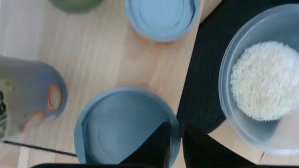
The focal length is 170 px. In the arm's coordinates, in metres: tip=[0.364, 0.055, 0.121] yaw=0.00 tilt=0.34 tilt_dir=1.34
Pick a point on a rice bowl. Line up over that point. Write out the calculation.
Rice bowl: pixel (275, 80)
Going straight down, the gripper lands at: (162, 114)
Offset right in the image ≈ 0.145 m
Offset up in the image ≈ 0.038 m
Image right, in the arm's axes = (cos(yaw), sin(yaw)) = (cos(0.00), sin(0.00)) = (1.000, 0.000)
Image up, in the arm's axes = (-sin(yaw), cos(yaw)) = (0.000, 1.000)
Move = offset right · image right + offset up · image up = 0.145 · (1.000, 0.000) + 0.038 · (0.000, 1.000) = (0.145, 0.038) m
Target = tip + move = (0.364, 0.055) + (0.145, 0.038) = (0.509, 0.093) m
Length of the move = √(0.145² + 0.038²) = 0.150 m
Lined up before the move (within 0.02 m)? 0.150 ≥ 0.02, so no
